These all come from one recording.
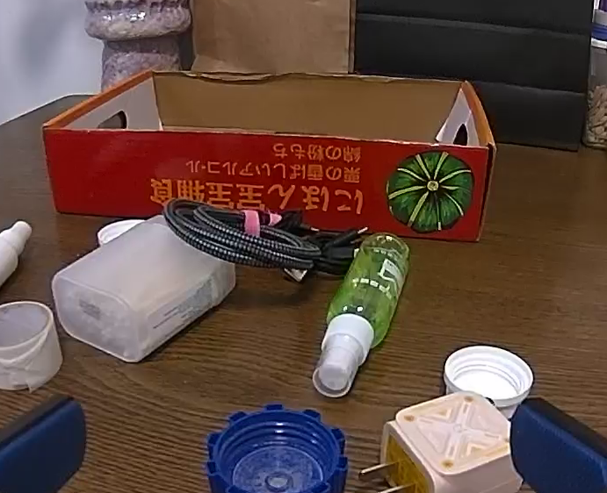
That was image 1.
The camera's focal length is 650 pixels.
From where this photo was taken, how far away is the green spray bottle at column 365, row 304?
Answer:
32.1 centimetres
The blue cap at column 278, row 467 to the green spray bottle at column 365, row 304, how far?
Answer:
10.6 centimetres
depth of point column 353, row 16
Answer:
71.8 centimetres
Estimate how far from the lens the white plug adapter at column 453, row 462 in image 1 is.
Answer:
21.4 centimetres
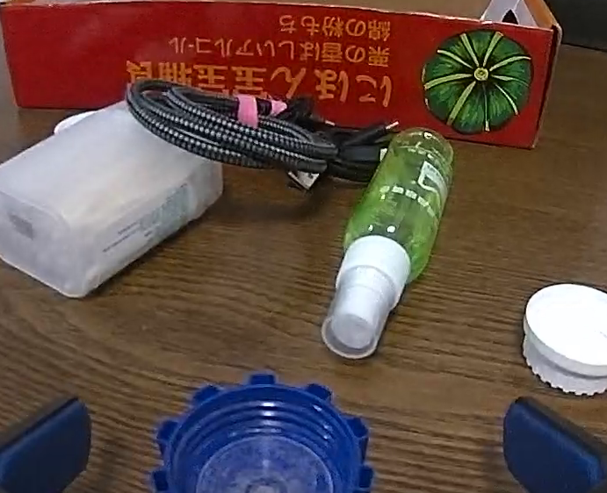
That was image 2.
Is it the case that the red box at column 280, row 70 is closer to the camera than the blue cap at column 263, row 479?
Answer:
nope
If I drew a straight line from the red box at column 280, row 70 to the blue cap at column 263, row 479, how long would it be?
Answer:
25.8 centimetres
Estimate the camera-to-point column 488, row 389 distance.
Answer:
19.8 centimetres
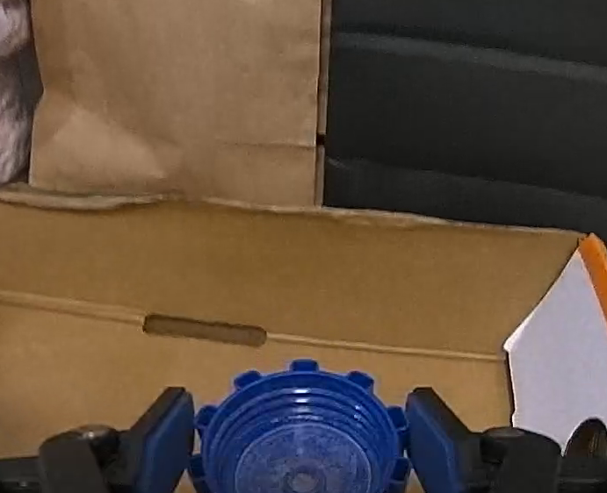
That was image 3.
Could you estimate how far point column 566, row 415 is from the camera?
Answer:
21.3 centimetres
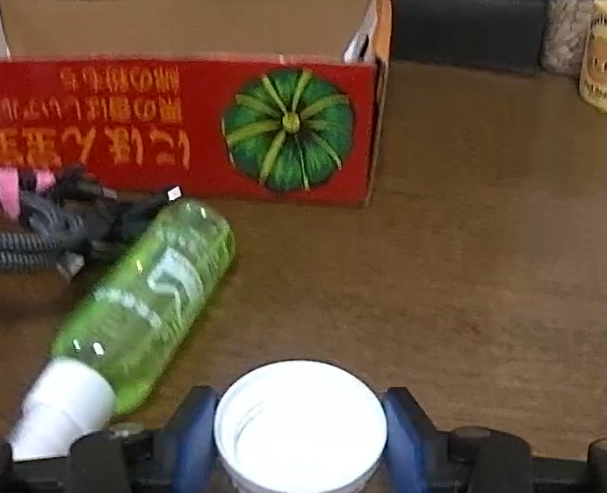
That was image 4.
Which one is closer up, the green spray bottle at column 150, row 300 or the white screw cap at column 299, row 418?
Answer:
the white screw cap
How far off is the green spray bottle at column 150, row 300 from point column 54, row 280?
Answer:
7.6 centimetres
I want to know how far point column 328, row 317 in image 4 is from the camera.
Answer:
23.6 centimetres
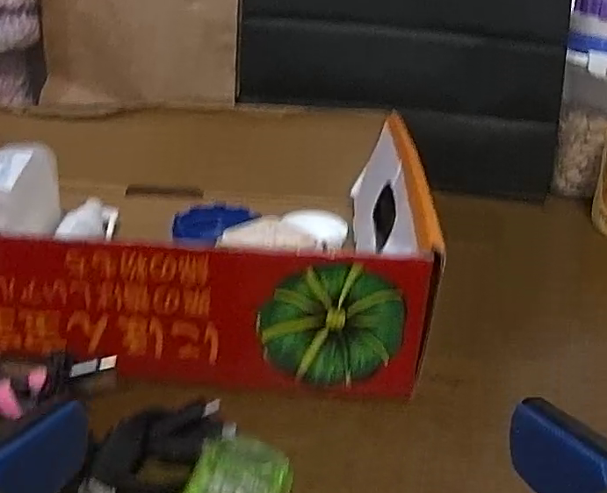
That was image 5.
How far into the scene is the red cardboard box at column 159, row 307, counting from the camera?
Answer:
25.7 centimetres
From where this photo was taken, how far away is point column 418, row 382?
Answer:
28.6 centimetres
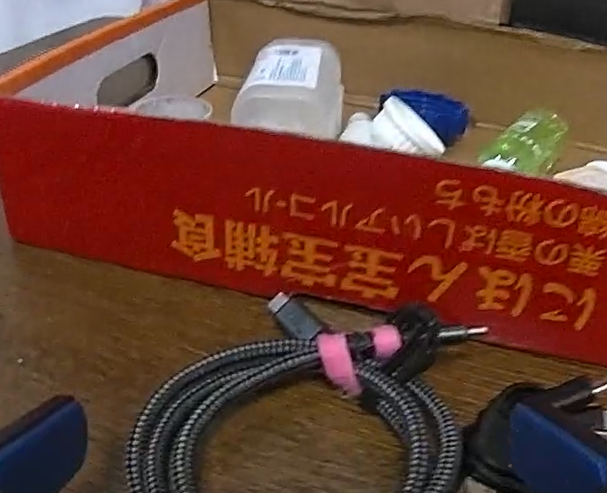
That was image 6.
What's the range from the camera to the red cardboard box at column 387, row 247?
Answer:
21.8 centimetres
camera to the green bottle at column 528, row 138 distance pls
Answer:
31.7 centimetres
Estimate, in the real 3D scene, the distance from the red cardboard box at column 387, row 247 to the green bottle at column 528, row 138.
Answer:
14.3 centimetres
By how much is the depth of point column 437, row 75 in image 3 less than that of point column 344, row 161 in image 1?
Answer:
14.7 centimetres
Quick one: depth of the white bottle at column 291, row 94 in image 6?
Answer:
25.9 centimetres
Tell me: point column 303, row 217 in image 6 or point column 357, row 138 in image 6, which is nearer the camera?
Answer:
point column 303, row 217 in image 6
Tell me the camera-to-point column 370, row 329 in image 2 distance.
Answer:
19.4 centimetres
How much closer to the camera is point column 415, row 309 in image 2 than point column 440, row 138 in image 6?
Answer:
13.8 centimetres
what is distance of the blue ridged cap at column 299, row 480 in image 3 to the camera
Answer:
13.1 centimetres
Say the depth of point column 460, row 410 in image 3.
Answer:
26.0 centimetres
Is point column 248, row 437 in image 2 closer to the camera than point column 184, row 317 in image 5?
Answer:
yep
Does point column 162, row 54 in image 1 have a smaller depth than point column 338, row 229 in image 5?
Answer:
nope
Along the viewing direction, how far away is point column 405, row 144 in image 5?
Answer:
37.4 centimetres
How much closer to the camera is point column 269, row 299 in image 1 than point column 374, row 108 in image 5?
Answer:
12.0 centimetres
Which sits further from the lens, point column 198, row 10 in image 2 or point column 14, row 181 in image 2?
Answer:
point column 198, row 10 in image 2
